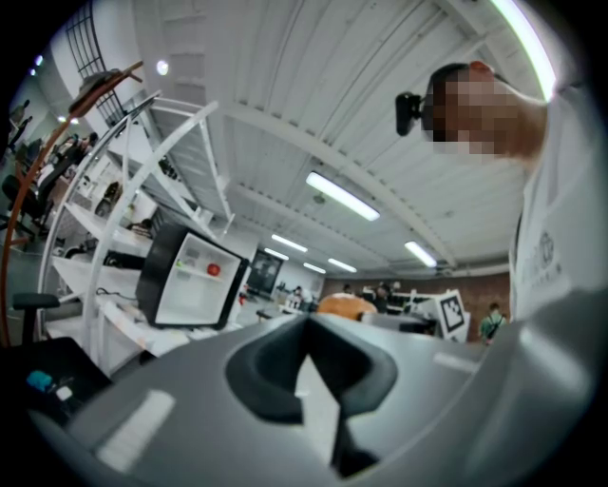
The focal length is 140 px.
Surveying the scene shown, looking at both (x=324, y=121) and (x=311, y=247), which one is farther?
(x=311, y=247)

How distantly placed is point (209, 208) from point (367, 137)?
2436 mm

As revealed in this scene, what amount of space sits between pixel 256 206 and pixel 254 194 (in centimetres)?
66.2

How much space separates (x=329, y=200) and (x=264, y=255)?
129.33 inches

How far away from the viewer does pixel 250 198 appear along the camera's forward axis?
3.133 metres

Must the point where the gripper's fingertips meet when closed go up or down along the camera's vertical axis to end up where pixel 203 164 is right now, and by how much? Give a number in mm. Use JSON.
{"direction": "up", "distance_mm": 744}

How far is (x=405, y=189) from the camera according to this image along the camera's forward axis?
1.767 meters

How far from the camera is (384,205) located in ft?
7.375

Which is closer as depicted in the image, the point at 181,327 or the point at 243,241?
the point at 181,327

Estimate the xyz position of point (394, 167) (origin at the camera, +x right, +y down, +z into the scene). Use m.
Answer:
(1.141, -0.970, 1.536)

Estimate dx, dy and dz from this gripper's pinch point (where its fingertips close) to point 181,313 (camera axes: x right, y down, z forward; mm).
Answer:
(-682, 328, 482)

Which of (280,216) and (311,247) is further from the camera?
(311,247)

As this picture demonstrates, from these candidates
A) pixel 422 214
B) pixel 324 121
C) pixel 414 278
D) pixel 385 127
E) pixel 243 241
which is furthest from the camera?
pixel 243 241

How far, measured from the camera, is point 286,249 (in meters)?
5.231

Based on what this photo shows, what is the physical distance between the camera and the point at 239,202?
377.1 cm

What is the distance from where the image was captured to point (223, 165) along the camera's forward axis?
210.0 centimetres

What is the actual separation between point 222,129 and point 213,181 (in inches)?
38.28

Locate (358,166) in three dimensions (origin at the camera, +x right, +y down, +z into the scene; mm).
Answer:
(705, -1018, 1706)

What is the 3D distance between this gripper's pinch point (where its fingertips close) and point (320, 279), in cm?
585.0

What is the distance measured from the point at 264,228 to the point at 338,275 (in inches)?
139.87

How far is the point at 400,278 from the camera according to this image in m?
4.184

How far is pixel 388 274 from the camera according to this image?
4.630m

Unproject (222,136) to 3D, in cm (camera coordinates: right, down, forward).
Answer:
(-116.3, -151.0, 157.4)

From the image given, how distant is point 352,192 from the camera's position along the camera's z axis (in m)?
2.250

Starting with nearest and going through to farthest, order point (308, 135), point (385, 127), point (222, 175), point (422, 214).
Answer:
1. point (385, 127)
2. point (308, 135)
3. point (422, 214)
4. point (222, 175)

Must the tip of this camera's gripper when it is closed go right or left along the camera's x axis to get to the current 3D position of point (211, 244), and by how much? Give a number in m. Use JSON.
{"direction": "left", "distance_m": 0.472}

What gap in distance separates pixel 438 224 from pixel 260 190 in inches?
143.81
